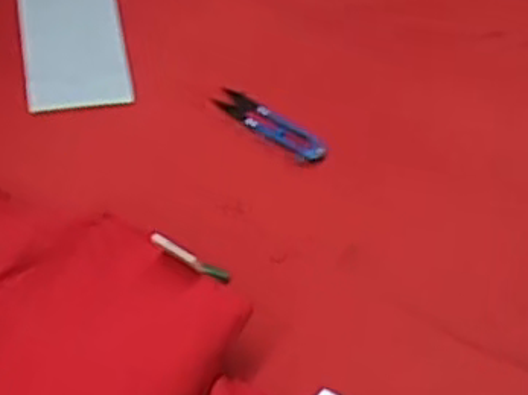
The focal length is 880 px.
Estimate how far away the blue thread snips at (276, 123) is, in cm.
68.9
